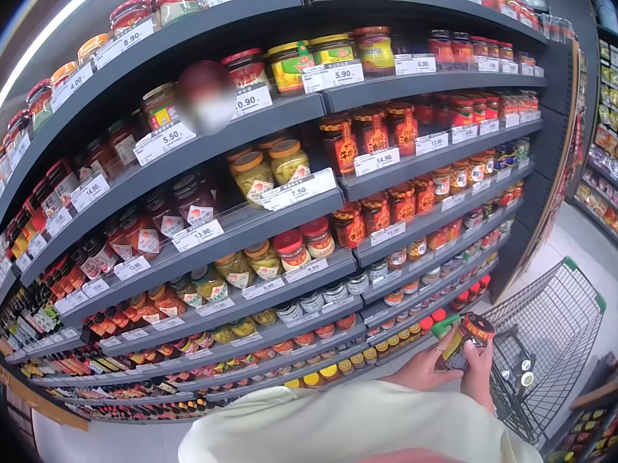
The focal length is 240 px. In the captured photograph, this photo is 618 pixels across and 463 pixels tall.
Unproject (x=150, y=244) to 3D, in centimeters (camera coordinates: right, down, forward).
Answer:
(-31.7, 2.8, 39.9)

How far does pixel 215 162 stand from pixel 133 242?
23.5 centimetres

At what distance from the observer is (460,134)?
1.443 feet

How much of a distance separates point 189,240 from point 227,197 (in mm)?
131

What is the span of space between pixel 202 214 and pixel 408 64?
0.45m

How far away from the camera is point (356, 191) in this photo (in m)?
0.44

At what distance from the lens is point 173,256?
402mm

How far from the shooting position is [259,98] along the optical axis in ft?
0.96

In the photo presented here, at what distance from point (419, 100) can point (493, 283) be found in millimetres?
1248

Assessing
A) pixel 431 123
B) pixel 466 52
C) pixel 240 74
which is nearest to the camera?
pixel 240 74

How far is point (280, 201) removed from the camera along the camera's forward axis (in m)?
0.41

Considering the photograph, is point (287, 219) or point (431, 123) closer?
point (287, 219)

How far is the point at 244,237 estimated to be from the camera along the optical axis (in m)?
0.49

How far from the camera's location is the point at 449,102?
45.2 cm

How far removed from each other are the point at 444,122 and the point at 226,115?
1.744ft

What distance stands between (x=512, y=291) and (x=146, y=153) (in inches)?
81.30

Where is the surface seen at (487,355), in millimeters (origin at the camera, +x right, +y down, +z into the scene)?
(288, 210, 269)

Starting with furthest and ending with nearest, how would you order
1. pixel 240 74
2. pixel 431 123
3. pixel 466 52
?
pixel 431 123
pixel 466 52
pixel 240 74

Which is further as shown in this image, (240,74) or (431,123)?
(431,123)

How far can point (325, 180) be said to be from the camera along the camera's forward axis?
416mm

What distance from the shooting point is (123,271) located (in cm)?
37.9

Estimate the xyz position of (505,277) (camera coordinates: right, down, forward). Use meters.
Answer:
(1.162, 0.290, 1.044)
